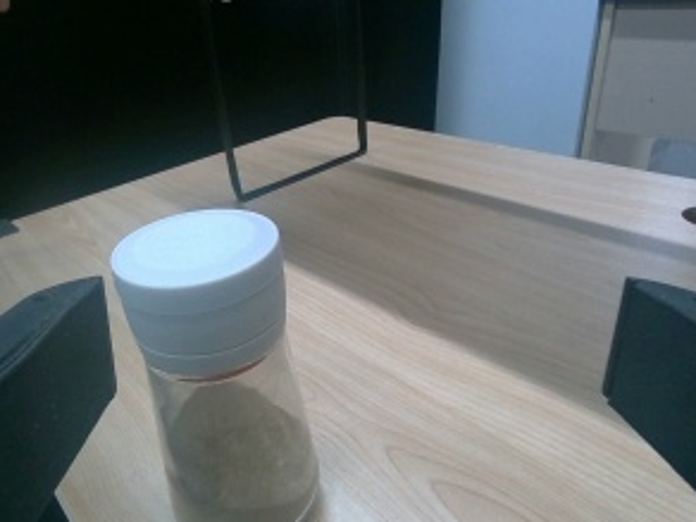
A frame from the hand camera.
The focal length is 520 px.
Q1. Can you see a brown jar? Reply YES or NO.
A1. YES.

